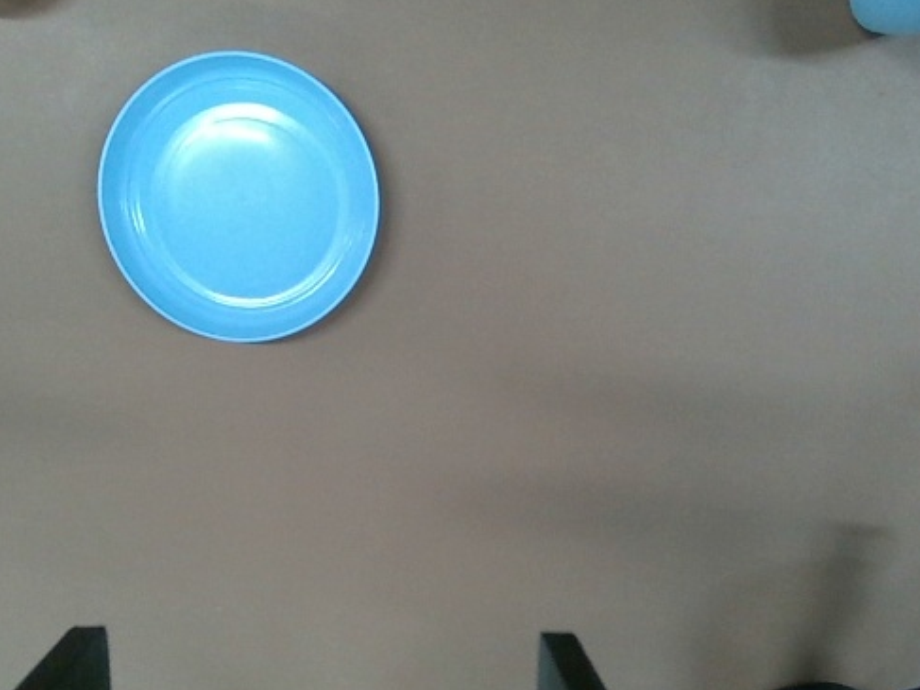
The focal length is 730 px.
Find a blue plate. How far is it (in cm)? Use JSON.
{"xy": [237, 182], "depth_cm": 52.3}
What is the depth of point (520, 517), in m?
0.584
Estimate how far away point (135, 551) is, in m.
0.607
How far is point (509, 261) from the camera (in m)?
0.534
